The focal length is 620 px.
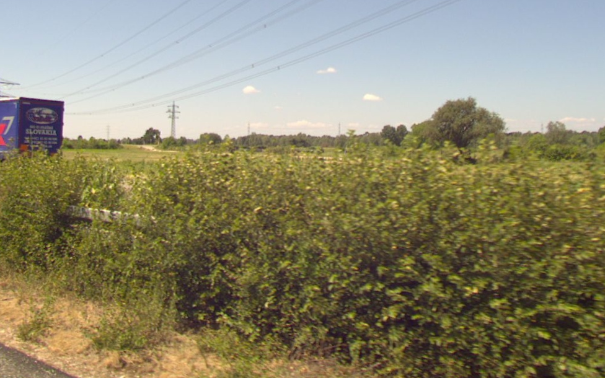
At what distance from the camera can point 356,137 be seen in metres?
4.29

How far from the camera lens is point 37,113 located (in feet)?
95.0

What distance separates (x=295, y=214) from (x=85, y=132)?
64.2ft

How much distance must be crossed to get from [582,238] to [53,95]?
2964 cm

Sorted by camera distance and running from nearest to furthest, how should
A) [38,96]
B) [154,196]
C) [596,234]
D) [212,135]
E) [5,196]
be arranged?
[596,234], [212,135], [154,196], [5,196], [38,96]

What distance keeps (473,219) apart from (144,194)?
365 cm

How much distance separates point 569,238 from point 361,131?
1554mm

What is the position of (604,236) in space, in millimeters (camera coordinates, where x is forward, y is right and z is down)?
(3159, 1452, 212)

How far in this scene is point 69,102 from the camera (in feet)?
98.4

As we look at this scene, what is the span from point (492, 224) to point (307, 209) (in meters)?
13.6

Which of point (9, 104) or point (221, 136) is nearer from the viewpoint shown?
point (221, 136)

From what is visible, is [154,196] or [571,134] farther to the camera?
[154,196]

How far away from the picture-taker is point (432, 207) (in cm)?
349

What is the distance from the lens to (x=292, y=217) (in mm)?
14068

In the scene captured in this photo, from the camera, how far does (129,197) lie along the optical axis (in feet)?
21.4

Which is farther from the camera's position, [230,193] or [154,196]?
[154,196]

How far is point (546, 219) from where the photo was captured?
3.41 m

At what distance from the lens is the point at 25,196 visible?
679 cm

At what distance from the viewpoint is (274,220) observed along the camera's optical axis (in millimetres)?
12983

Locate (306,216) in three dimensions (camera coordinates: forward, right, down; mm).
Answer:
(14410, 62, 593)

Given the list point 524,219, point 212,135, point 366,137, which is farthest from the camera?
point 212,135

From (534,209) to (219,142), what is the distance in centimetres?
250

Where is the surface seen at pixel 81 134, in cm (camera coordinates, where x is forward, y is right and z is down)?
(3042, -1121, -268)
